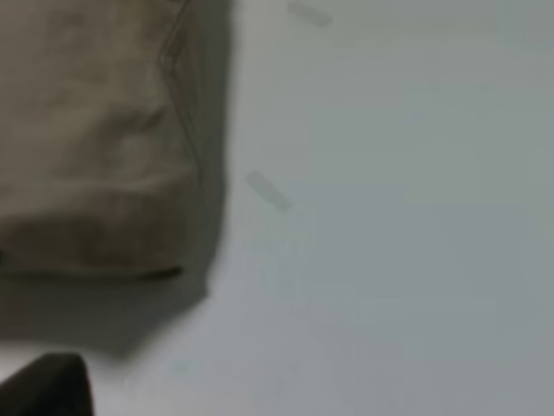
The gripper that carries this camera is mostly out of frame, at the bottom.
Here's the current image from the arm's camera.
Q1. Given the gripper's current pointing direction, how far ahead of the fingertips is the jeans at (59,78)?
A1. ~306 mm

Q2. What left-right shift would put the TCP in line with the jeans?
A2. 163 mm left

